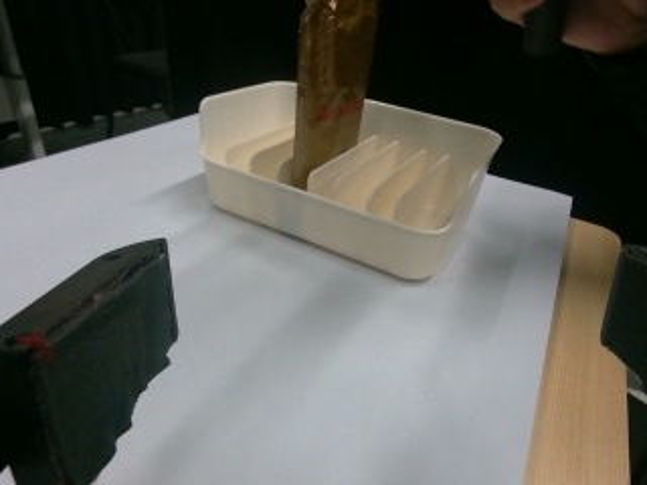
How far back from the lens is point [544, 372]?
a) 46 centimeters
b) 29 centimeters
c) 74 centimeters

b

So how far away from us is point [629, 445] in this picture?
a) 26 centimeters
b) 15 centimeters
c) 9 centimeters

a

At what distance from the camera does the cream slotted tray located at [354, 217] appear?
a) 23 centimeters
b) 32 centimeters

b

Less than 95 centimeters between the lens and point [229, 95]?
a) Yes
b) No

a

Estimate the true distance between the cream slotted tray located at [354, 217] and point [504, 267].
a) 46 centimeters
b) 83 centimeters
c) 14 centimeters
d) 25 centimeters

c

